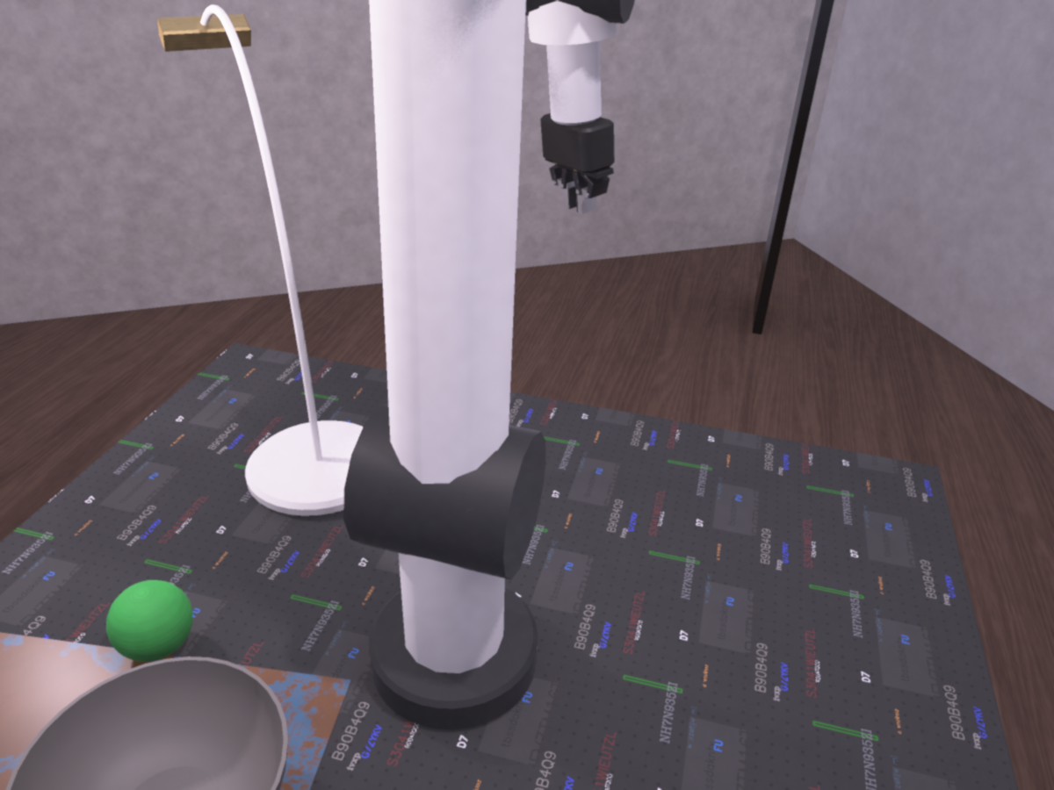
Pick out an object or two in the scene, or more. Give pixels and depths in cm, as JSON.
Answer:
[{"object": "ball", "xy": [149, 621], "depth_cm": 66.0}]

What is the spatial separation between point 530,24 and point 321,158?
231.1 centimetres

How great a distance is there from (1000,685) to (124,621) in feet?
5.729

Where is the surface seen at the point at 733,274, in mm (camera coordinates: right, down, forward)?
(865, -505, 3405)

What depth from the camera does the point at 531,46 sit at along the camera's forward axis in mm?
2924

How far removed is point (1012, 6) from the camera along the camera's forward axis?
8.327 ft

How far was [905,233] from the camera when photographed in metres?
3.101

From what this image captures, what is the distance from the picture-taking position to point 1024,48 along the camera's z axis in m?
2.519

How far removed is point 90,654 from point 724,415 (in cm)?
208.2

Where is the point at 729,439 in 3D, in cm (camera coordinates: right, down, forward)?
(24.7, 5.4, 99.2)

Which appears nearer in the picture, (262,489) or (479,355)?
(479,355)

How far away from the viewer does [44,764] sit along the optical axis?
1.859ft

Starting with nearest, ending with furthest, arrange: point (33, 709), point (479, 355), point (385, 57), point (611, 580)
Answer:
point (385, 57) → point (479, 355) → point (33, 709) → point (611, 580)

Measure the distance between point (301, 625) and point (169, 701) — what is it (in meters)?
0.131

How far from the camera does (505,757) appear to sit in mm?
631

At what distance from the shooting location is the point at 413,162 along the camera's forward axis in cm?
44.1

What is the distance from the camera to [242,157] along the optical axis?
281.7 centimetres

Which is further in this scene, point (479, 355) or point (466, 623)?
point (466, 623)
